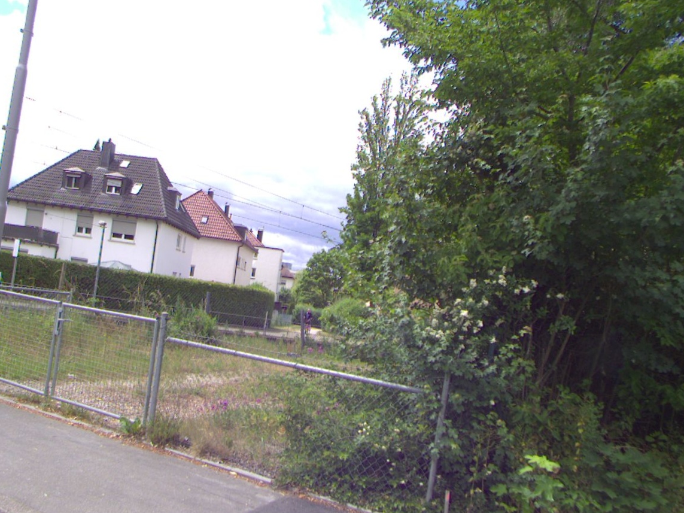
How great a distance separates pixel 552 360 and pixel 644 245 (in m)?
1.03

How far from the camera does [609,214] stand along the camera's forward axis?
4.30 m

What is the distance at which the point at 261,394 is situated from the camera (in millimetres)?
8693

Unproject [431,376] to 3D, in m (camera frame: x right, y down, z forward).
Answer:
(0.63, 0.83, 4.33)

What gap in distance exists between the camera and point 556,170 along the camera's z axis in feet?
15.9

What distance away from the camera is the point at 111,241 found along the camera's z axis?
39.0m

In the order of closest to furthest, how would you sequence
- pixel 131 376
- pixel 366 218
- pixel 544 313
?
1. pixel 544 313
2. pixel 131 376
3. pixel 366 218

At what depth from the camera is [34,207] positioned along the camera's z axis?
39.1 meters

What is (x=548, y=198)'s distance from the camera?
14.4ft

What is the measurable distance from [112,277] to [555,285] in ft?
88.8

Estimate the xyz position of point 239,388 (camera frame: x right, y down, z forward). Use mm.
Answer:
(-1524, 1890, 8556)

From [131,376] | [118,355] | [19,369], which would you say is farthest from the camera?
[118,355]

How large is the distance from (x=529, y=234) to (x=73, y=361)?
7.67 metres

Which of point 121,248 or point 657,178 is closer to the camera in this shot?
point 657,178

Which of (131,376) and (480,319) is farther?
(131,376)

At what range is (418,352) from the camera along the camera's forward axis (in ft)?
14.4

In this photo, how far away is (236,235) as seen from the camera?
5426cm

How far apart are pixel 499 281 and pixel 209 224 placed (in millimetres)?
52267

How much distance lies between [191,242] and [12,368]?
41163 millimetres

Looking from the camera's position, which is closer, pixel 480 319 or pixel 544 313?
pixel 480 319

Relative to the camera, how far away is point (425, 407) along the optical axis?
4190 millimetres

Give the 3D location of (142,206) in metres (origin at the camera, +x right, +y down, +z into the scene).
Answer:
(-13.67, -3.28, 39.23)

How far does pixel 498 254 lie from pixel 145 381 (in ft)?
19.3
